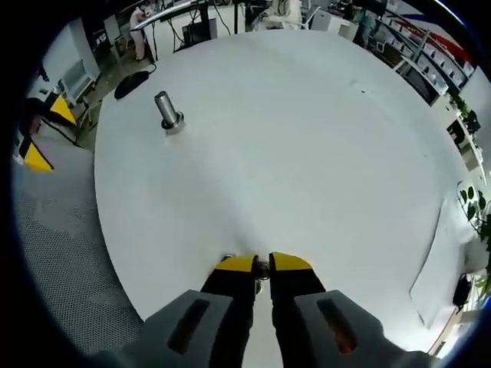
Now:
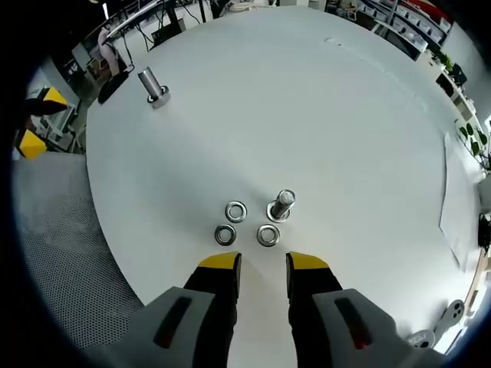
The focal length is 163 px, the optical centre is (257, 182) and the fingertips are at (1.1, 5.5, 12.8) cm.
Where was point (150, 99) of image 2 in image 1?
[165, 123]
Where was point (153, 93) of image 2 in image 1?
[168, 119]
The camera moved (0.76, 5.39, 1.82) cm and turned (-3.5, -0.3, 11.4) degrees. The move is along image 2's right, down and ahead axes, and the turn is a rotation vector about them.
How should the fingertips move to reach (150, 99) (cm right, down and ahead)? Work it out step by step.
Same point in image 1: (165, 123)
Lens distortion: too large to triangulate
Depth ≈ 17.9 cm
Right of the camera ≈ -15.9 cm
Down from the camera ≈ -12.4 cm
From the fingertips = (right, down, depth) - fingertips = (-15.9, -12.4, 17.9) - (1.1, 5.5, 12.8) = (-17.0, -17.9, 5.1) cm
Between the fingers? no
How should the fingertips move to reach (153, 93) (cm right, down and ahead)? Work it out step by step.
Same point in image 1: (168, 119)
Lens distortion: too large to triangulate
Depth ≈ 16.9 cm
Right of the camera ≈ -14.7 cm
Down from the camera ≈ -12.7 cm
From the fingertips = (right, down, depth) - fingertips = (-14.7, -12.7, 16.9) - (1.1, 5.5, 12.8) = (-15.8, -18.2, 4.1) cm
Between the fingers? no
